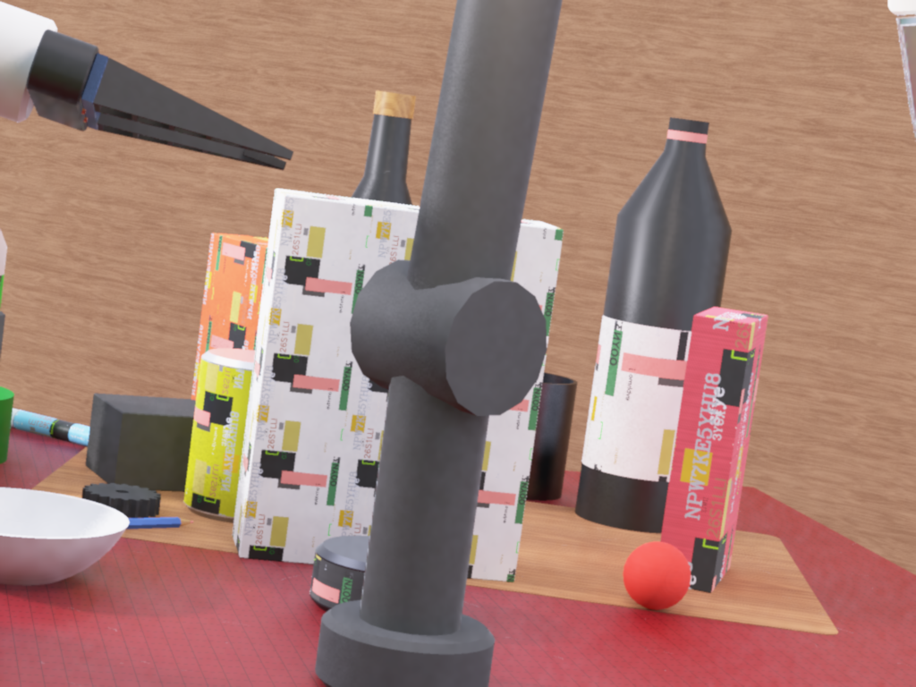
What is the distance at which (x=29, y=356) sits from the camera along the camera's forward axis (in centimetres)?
586.6

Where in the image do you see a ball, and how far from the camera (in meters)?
(657, 575), 1.291 meters

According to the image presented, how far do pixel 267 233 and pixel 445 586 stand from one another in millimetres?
4454

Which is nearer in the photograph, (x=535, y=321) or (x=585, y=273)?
(x=535, y=321)

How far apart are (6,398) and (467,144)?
0.595 m

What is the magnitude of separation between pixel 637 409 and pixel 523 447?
0.249 meters

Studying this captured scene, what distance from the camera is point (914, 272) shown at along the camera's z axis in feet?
15.006

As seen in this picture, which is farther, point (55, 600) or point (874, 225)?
point (874, 225)

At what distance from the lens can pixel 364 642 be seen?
3.348ft

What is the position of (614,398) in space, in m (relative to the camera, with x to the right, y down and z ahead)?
(0.118, 0.041, 1.561)

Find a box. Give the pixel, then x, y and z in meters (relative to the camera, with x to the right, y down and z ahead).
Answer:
(140, 440), at (-0.224, 0.068, 1.460)

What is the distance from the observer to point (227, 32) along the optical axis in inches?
216.04

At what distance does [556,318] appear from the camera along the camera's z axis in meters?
5.022

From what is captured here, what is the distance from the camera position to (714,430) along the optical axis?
1.372 metres

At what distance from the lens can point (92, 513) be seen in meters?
1.233

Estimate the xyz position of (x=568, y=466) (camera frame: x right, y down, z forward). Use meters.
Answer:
(0.268, 0.298, 5.018)

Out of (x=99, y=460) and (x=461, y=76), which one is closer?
(x=461, y=76)

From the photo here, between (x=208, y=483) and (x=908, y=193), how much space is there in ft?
11.193

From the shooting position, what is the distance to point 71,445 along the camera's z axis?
1600 millimetres
